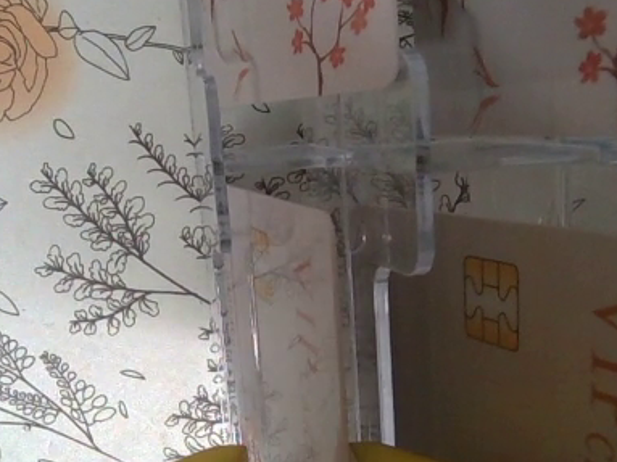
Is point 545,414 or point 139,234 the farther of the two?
point 139,234

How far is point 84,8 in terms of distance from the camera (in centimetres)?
11.5

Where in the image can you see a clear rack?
[408,155]

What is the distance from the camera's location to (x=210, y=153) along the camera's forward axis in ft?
0.40

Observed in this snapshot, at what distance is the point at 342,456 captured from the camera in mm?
88

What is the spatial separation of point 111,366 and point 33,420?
2.1 centimetres

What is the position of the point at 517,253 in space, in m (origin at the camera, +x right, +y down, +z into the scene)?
(0.025, 0.003, 0.076)

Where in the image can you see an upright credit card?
(290, 332)

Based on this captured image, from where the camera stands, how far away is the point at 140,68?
0.387 feet

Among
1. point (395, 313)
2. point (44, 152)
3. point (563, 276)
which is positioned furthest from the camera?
point (44, 152)

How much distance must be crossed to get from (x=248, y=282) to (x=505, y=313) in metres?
0.05

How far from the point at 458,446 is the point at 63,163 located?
0.284 feet

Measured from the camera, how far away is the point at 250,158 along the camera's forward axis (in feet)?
0.40

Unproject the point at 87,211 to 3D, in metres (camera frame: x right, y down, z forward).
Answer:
(-0.043, -0.004, 0.122)

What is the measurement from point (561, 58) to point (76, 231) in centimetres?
9.2

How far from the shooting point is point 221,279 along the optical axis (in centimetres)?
12.6

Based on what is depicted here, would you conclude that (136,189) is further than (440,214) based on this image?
Yes

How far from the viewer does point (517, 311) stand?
7.7cm

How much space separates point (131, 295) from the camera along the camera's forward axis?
125mm
